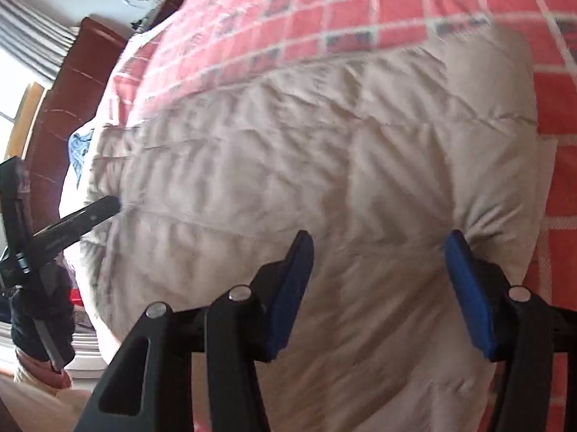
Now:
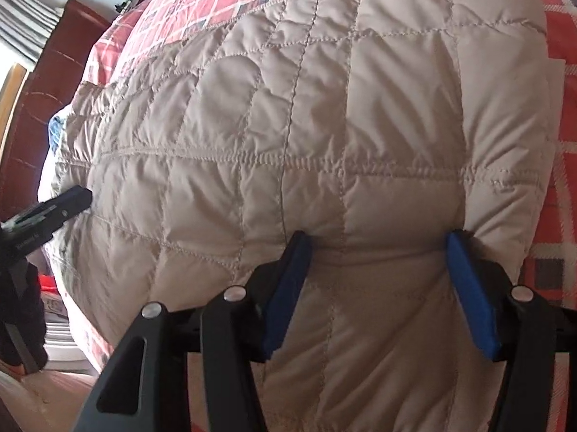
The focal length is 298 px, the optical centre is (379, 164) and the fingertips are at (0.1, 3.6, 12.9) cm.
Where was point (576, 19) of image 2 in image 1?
[576, 80]
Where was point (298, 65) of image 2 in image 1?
[306, 151]
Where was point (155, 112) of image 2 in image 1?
[181, 179]
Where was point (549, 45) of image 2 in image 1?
[541, 124]
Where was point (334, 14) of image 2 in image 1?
[338, 97]
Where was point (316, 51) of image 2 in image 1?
[321, 138]
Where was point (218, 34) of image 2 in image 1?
[231, 102]
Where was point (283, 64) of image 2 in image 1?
[292, 148]
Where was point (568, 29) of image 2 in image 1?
[567, 92]
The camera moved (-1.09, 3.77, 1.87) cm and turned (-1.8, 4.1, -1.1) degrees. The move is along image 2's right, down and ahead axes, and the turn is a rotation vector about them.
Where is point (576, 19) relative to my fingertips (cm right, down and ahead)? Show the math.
In image 1: (576, 80)
Lens distortion: too large to triangulate
Depth ~ 14.7 cm
Right of the camera ~ 12.9 cm
Down from the camera ~ -9.6 cm
Offset = (right, down, depth) - fingertips = (12.9, -9.6, 14.7) - (0.1, 3.6, 12.9) = (12.8, -13.2, 1.8) cm
Between the fingers? no
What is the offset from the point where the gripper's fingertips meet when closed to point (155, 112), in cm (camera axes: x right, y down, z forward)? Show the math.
In image 1: (181, 179)
Lens distortion: too large to triangulate
Depth ~ 16.2 cm
Right of the camera ~ -15.6 cm
Down from the camera ~ -3.7 cm
Offset = (right, down, depth) - fingertips = (-15.6, -3.7, 16.2) - (0.1, 3.6, 12.9) = (-15.7, -7.3, 3.3) cm
Between the fingers? no
